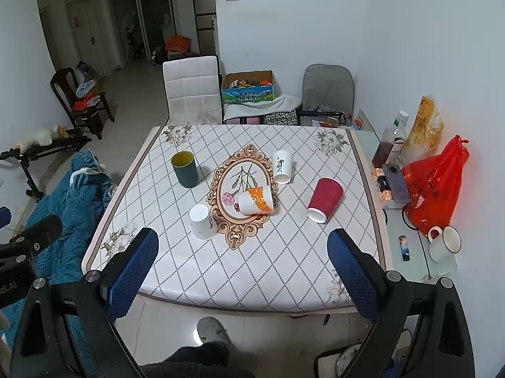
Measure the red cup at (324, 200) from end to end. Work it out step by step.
Actual size ≈ 13.7 cm
Endpoints: (316, 222), (333, 179)
Size in pixels = √((333 - 316)² + (222 - 179)²) = 46 px
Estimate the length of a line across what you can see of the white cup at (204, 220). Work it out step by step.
Actual size ≈ 6.0 cm
Endpoints: (190, 226), (212, 218)
Size in pixels = √((212 - 190)² + (226 - 218)²) = 23 px
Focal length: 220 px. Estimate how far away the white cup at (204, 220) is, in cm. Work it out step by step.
Depth = focal length · actual size / size in pixels = 220 · 6.0 / 23 = 57.4 cm
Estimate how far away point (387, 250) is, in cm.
51.2
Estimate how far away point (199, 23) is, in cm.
315.5
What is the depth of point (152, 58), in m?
3.45
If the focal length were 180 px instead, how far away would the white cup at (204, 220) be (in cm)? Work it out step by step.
Depth = focal length · actual size / size in pixels = 180 · 6.0 / 23 = 47.0 cm
